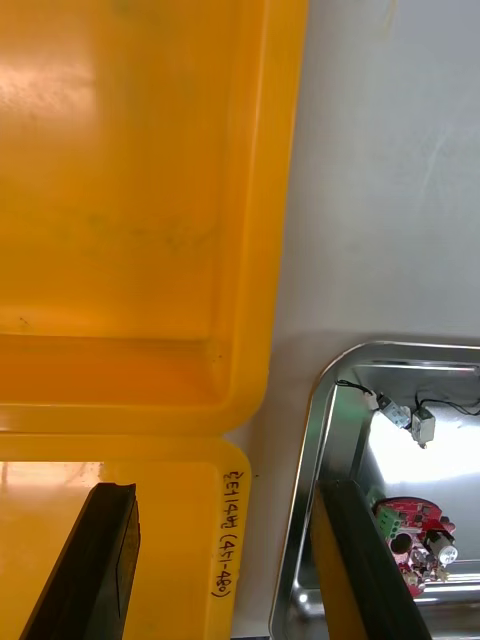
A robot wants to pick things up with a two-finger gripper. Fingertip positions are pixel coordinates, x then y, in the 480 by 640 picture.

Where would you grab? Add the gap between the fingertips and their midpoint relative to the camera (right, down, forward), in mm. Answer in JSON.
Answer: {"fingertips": [[396, 426], [439, 422]], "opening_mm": 33, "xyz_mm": [132, 80, 274]}

